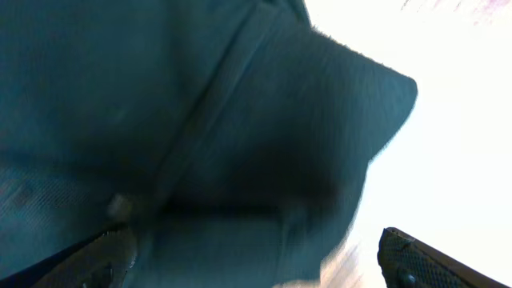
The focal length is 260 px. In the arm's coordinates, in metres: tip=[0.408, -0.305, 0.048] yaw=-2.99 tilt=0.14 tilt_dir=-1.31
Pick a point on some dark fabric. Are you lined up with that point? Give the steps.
Dark fabric: pixel (186, 105)
Spot straight below the gripper: (256, 183)
Offset right in the picture ≈ -0.034 m
Offset up in the picture ≈ 0.041 m
Picture right, in the arm's axes = (cos(yaw), sin(yaw)) = (cos(-2.99), sin(-2.99)) = (-0.989, -0.151)
Picture up, in the arm's axes = (-sin(yaw), cos(yaw)) = (0.151, -0.989)
Move = offset right × picture right + offset up × picture up = -0.034 × (-0.989, -0.151) + 0.041 × (0.151, -0.989) = (0.040, -0.035) m
Goal = tip + move = (0.408, -0.305) + (0.040, -0.035) = (0.448, -0.340) m
Length of the move = √(0.040² + (-0.035)²) = 0.053 m
Lined up (within 0.02 m)? 0.053 ≥ 0.02, so no
